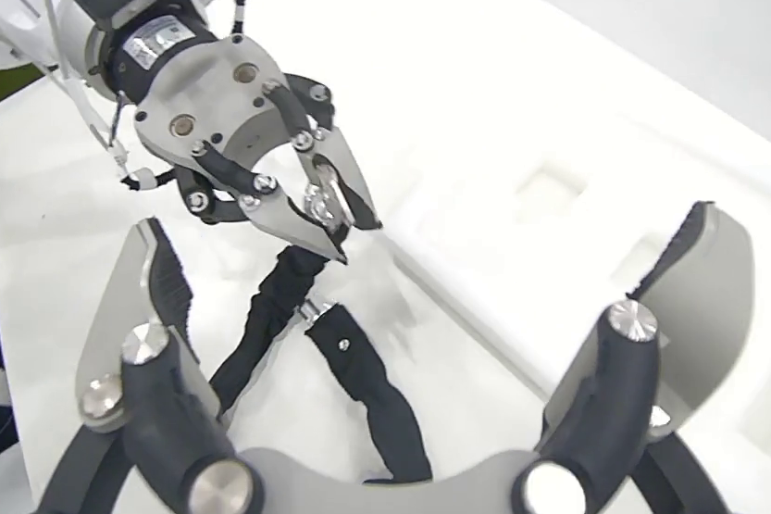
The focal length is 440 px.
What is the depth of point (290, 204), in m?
0.20
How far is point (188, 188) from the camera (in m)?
0.20
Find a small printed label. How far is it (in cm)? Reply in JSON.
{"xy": [161, 34], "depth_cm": 21.9}
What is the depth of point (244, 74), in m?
0.22
